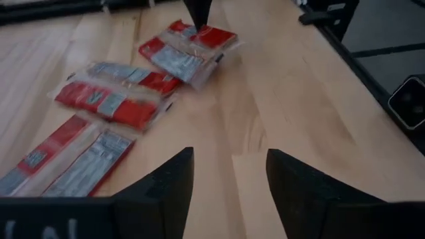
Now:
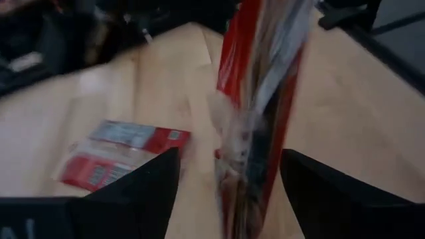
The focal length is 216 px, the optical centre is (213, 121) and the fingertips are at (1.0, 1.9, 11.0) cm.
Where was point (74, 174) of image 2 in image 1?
[72, 95]
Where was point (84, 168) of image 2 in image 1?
[82, 91]
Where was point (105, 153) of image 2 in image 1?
[103, 83]
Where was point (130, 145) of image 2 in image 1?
[127, 80]
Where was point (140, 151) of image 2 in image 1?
[136, 86]
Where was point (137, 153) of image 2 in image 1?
[133, 87]
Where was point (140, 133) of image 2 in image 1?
[136, 73]
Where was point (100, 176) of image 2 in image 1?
[97, 99]
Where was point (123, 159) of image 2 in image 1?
[120, 89]
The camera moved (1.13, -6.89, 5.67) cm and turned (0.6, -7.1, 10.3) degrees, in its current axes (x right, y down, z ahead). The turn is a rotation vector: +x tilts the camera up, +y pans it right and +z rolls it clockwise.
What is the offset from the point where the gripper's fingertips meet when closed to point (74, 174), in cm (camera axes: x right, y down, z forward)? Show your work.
Match in image 1: (72, 95)
Lens distortion: small
Corrected for the turn = (72, 95) rotated by (-0.6, 7.1, -10.3) degrees = (105, 121)
Parallax in y = 121 - 174 = -53 px
Pixels from centre = 121 - 121 = 0 px
Depth = (focal length * move down - pixels from centre * move ahead) / parallax = (216 * (-6.89) - 0 * 5.67) / (-53) = (-1488.24 - 0) / (-53) = -1488.24 / (-53) = 28.1 cm
Right of the camera ≈ -18.4 cm
Down from the camera ≈ 7.0 cm
Offset = (right, down, depth) - fingertips = (-18.4, 7.0, 28.1) - (1.0, 1.9, 11.0) = (-19.4, 5.1, 17.1) cm
Between the fingers? no
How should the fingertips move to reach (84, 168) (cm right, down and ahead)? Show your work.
Match in image 1: (82, 91)
Lens distortion: small
Corrected for the turn = (82, 91) rotated by (-0.6, 7.1, -10.3) degrees = (113, 115)
Parallax in y = 115 - 168 = -53 px
Pixels from centre = 115 - 121 = -6 px
Depth = (focal length * move down - pixels from centre * move ahead) / parallax = (216 * (-6.89) - (-6) * 5.67) / (-53) = (-1488.24 - (-34.02)) / (-53) = -1454.22 / (-53) = 27.4 cm
Right of the camera ≈ -16.6 cm
Down from the camera ≈ 6.0 cm
Offset = (right, down, depth) - fingertips = (-16.6, 6.0, 27.4) - (1.0, 1.9, 11.0) = (-17.6, 4.1, 16.4) cm
Between the fingers? no
